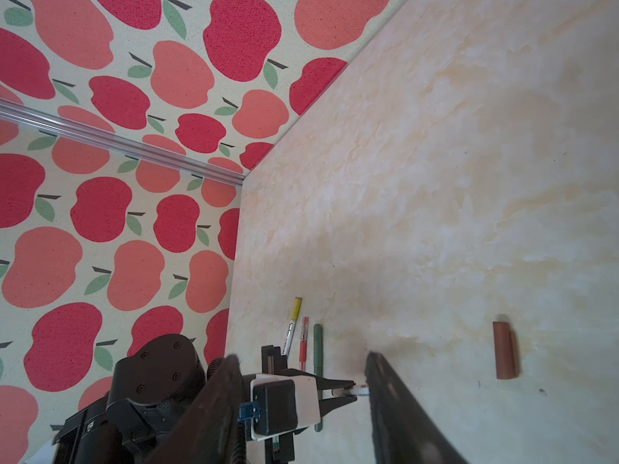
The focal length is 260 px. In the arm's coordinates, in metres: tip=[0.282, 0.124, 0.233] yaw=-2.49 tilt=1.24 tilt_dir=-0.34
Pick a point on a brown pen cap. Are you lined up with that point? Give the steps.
Brown pen cap: at (505, 350)
Where the gripper would land, going straight down: (541, 356)
Error right in the picture ≈ -0.020 m
Error up in the picture ≈ 0.005 m
Picture right, in the arm's axes = (cos(yaw), sin(yaw)) = (cos(-2.49), sin(-2.49)) = (-0.795, -0.606)
Picture up, in the arm's axes = (-sin(yaw), cos(yaw)) = (0.606, -0.795)
Move = error right × picture right + error up × picture up = -0.020 × (-0.795, -0.606) + 0.005 × (0.606, -0.795) = (0.019, 0.008) m
Goal = tip + move = (0.282, 0.124) + (0.019, 0.008) = (0.301, 0.132) m
Distance to move = √(0.019² + 0.008²) = 0.021 m
Lined up (within 0.02 m)? 0.021 ≥ 0.02, so no
